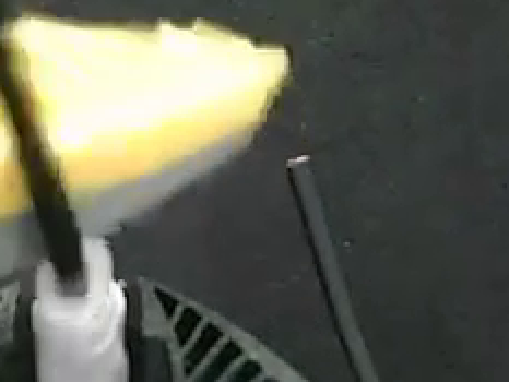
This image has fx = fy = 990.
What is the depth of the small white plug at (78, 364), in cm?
11.8
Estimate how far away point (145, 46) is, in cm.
9.9
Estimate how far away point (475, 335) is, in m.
0.243
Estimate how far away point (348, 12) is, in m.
0.283
